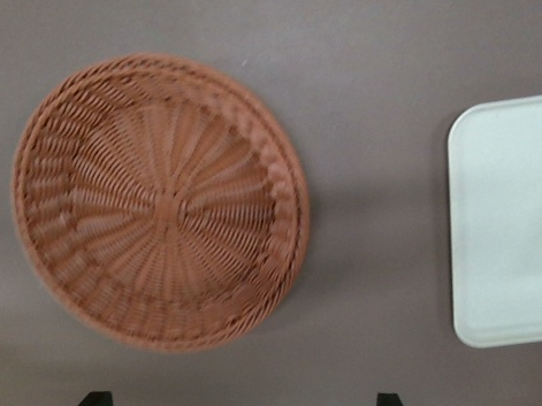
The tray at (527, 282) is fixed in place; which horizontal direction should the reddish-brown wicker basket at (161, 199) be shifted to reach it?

right

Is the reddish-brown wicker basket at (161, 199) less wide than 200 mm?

No.

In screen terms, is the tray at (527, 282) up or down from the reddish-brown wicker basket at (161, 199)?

down

